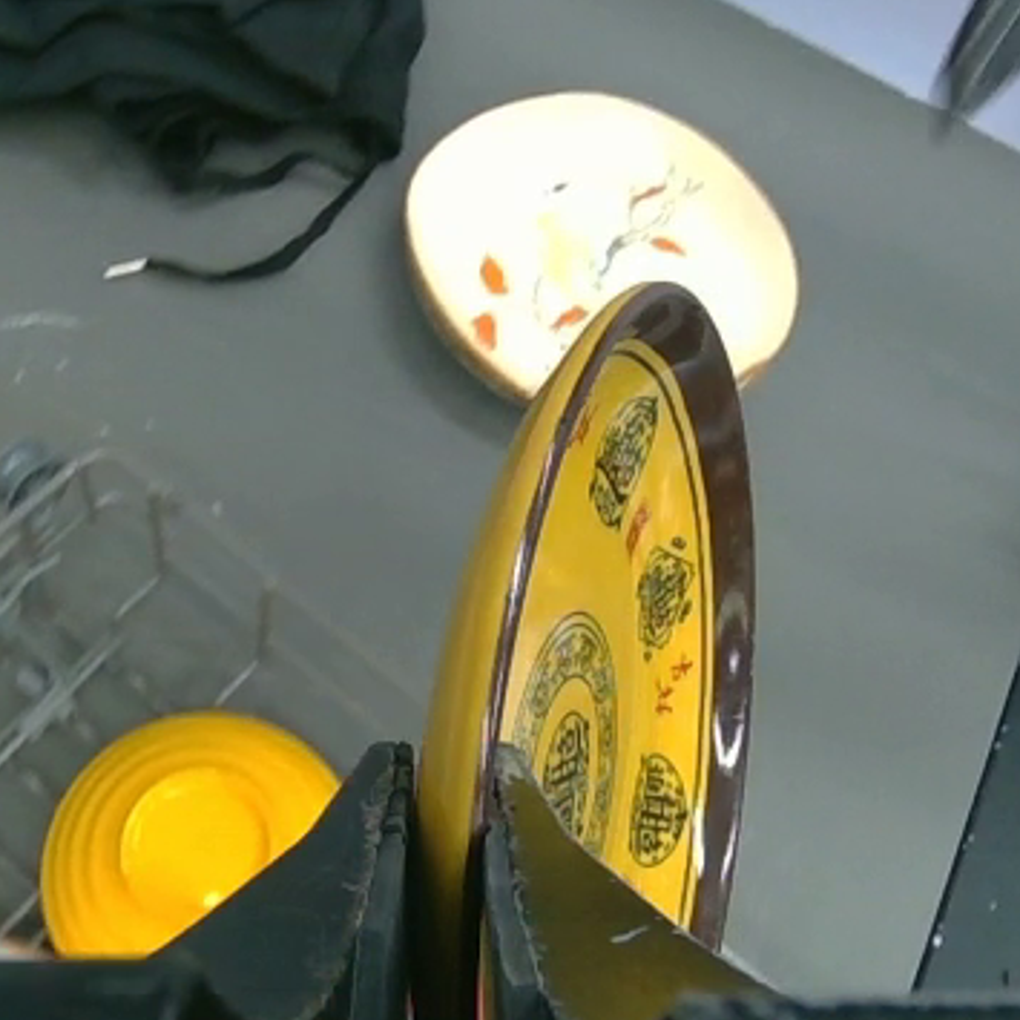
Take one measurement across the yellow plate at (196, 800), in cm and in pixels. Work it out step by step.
Actual span ≈ 11.2 cm
Edges: (47, 921), (278, 731)
Apparent span = sqrt((278 - 47)^2 + (921 - 731)^2) = 299 px
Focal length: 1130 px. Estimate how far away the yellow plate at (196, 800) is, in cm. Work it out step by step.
Depth = focal length * actual span / apparent span = 1130 * 11.2 / 299 = 42.3 cm
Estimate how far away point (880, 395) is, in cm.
60.5
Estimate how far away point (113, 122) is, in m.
0.592
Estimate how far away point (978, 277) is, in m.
0.648
